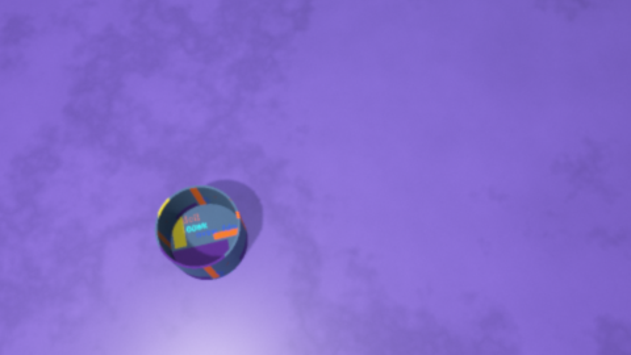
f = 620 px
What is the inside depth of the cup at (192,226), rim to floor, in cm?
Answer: 3.2 cm
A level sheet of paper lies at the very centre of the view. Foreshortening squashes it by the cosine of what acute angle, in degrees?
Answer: 19°
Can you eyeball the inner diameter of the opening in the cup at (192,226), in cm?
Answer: 4.4 cm
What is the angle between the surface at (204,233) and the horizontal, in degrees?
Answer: 0°
